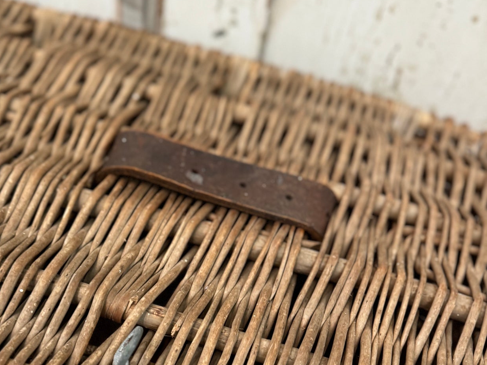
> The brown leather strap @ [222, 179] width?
about 3.0 cm
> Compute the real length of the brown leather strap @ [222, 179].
about 15.3 cm
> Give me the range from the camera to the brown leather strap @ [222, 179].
about 50.5 cm
